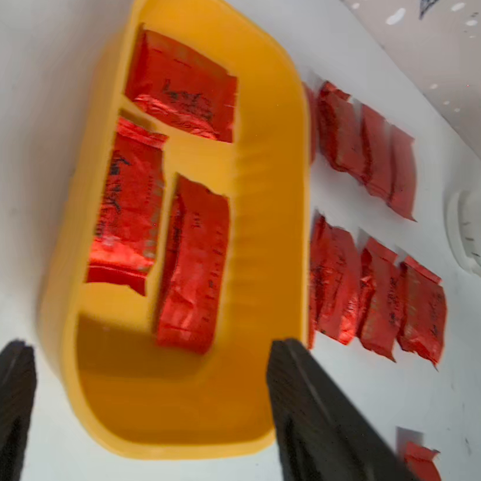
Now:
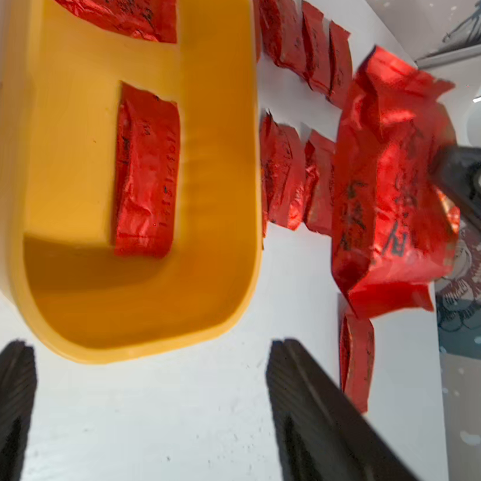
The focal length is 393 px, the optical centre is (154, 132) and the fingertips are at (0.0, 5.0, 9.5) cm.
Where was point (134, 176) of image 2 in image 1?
[181, 266]
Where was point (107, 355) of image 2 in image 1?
[139, 450]
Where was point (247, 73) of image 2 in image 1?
[299, 175]
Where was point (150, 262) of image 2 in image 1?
[189, 358]
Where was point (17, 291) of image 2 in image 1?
[64, 366]
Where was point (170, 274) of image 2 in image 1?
[208, 374]
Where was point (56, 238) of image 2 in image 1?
[105, 319]
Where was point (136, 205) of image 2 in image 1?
[180, 296]
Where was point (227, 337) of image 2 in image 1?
[261, 459]
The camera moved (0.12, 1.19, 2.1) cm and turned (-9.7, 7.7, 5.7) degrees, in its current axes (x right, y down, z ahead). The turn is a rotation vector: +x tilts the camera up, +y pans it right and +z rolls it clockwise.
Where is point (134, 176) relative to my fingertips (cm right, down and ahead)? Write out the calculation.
Same point in image 1: (181, 266)
Lens distortion: small, but non-square pixels can throw off triangulation
Depth ≈ 25.1 cm
Right of the camera ≈ -1.3 cm
Down from the camera ≈ 2.6 cm
From the fingertips = (right, down, depth) - fingertips = (-1.3, 2.6, 25.1) - (0.0, 5.0, 9.5) = (-1.3, -2.4, 15.6) cm
If I closed now, would that point be between the fingertips? no
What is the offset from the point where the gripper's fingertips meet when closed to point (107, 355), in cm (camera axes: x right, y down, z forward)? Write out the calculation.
Same point in image 1: (139, 450)
Lens distortion: small, but non-square pixels can throw off triangulation
Depth ≈ 16.6 cm
Right of the camera ≈ -2.0 cm
Down from the camera ≈ 8.8 cm
From the fingertips = (right, down, depth) - fingertips = (-2.0, 8.8, 16.6) - (0.0, 5.0, 9.5) = (-2.0, 3.8, 7.1) cm
If I closed now, would that point be between the fingertips? no
